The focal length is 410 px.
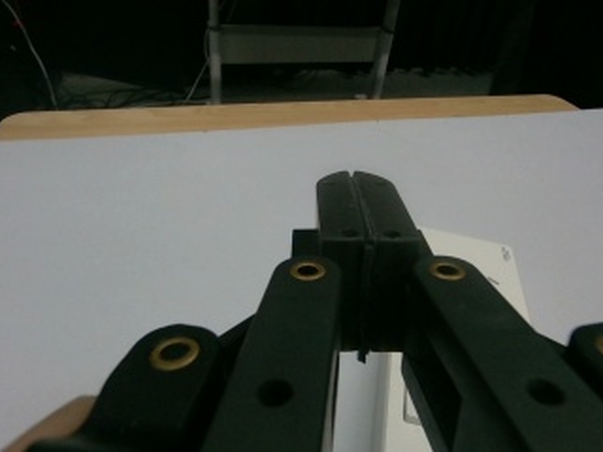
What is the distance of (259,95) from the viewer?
2.108 meters

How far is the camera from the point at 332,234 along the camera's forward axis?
86 millimetres

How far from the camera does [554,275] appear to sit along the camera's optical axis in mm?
316

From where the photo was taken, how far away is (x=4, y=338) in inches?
9.41

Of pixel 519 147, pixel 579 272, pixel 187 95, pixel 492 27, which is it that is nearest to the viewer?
pixel 579 272

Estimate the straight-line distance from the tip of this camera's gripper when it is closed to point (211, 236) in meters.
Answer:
0.224

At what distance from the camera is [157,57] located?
1868 millimetres

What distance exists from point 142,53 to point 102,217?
1.794 metres

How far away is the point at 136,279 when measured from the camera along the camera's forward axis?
10.99 inches

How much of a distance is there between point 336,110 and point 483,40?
8.348ft

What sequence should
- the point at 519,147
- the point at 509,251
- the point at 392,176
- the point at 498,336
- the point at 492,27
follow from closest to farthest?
the point at 498,336, the point at 509,251, the point at 392,176, the point at 519,147, the point at 492,27

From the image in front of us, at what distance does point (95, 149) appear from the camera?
1.299 ft

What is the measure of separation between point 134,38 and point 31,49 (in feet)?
1.286

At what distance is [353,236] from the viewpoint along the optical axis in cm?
8.8

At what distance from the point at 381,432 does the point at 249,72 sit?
87.39 inches

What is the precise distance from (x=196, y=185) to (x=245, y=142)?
0.091 m

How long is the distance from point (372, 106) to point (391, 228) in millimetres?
517

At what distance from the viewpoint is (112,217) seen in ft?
1.067

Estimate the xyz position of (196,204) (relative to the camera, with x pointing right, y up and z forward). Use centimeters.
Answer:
(-8.7, 1.8, 34.7)

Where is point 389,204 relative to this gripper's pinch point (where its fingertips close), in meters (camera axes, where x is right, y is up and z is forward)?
(0.006, 0.007, -0.013)

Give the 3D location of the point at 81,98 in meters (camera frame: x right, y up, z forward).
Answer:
(-0.995, 0.578, 1.901)

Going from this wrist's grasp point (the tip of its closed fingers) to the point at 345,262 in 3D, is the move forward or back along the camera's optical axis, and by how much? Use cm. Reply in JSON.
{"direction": "back", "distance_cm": 2.5}

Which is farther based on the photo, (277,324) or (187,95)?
(187,95)

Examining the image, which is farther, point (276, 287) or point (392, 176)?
point (392, 176)

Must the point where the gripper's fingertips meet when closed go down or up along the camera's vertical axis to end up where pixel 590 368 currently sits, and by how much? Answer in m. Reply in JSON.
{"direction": "down", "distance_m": 0.018}

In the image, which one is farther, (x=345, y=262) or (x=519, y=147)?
(x=519, y=147)

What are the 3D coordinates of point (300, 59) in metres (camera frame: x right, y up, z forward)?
(-0.003, 0.767, 1.882)
